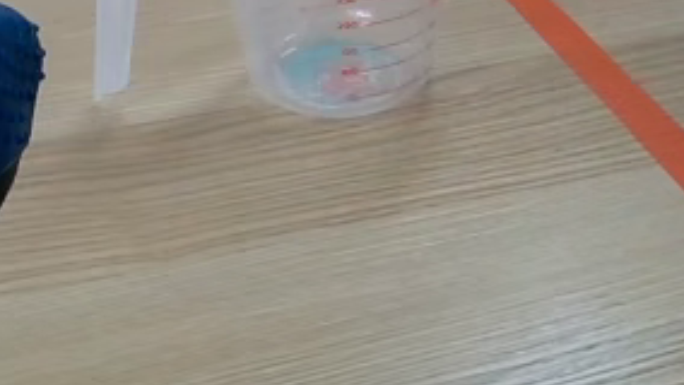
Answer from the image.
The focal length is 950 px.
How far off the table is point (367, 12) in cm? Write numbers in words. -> Five centimetres.
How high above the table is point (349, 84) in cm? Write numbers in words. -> Two centimetres.
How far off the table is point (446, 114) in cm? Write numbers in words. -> Zero centimetres.
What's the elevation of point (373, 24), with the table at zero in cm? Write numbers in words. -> Five centimetres.
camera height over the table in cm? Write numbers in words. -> Twenty centimetres.
